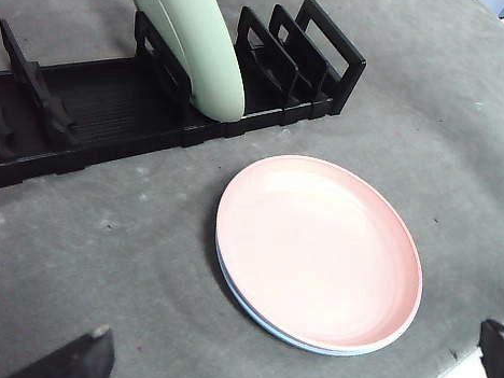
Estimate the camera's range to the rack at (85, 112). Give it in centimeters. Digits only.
46.6

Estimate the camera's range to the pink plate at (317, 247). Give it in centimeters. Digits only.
46.8

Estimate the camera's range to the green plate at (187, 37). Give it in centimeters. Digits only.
37.8

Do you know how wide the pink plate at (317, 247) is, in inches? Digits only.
7.9

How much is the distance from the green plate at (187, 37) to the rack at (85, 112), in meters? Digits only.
0.152

